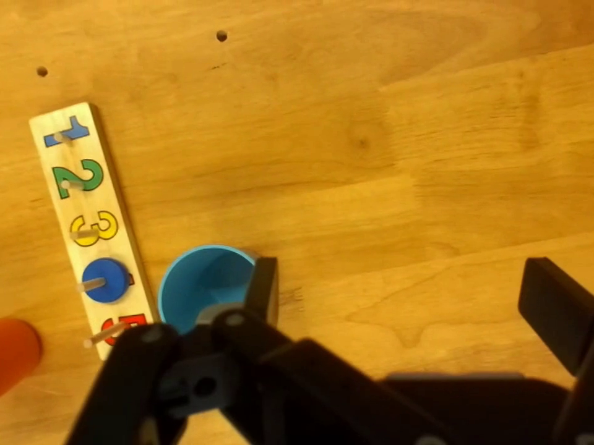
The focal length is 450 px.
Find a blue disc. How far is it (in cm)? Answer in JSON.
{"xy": [107, 269], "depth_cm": 38.2}
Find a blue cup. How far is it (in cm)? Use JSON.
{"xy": [206, 279], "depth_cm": 38.3}
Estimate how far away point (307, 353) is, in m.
0.093
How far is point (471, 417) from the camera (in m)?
0.085
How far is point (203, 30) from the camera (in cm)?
38.6
